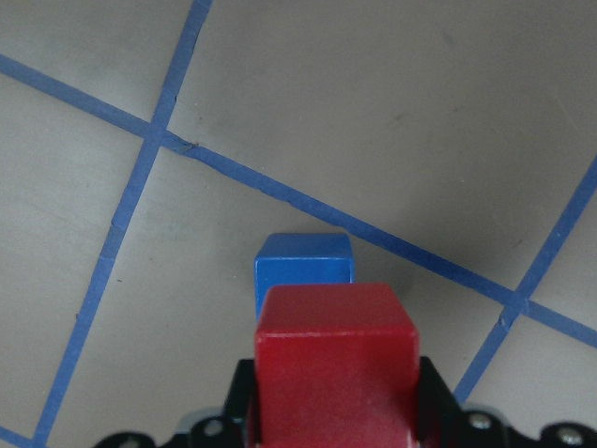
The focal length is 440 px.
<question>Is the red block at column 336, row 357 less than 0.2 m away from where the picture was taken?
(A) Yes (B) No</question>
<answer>A</answer>
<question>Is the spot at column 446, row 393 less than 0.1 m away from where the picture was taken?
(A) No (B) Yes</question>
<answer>A</answer>
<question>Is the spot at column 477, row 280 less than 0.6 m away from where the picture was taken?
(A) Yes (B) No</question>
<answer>A</answer>
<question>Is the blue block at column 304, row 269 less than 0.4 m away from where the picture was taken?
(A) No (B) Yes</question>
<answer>B</answer>
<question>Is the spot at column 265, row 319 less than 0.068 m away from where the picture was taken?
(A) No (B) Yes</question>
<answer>A</answer>
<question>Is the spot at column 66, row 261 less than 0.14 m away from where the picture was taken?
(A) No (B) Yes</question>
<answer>A</answer>
